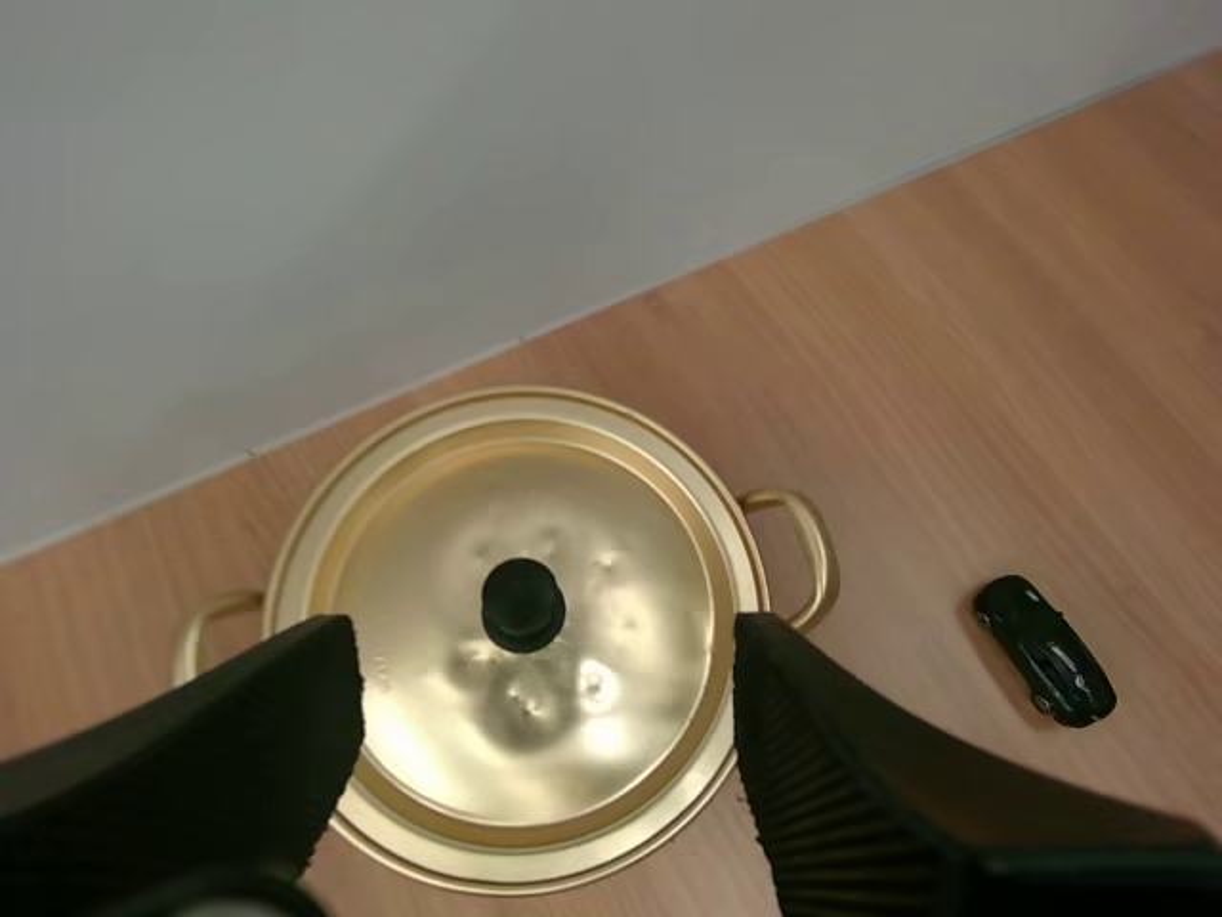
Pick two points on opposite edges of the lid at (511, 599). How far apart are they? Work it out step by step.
Actual span ≈ 16.7 cm
Endpoints: (440, 404), (612, 872)
Span in the image = √((612 − 440)² + (872 − 404)²) = 499 px
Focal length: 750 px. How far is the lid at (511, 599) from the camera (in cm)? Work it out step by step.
Depth = focal length × actual span ÷ span in the image = 750 × 16.7 ÷ 499 = 25.1 cm
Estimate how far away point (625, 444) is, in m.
0.275
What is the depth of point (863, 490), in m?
0.359
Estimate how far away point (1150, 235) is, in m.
0.438
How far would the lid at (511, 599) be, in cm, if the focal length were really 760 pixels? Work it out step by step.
Depth = focal length × actual span ÷ span in the image = 760 × 16.7 ÷ 499 = 25.4 cm
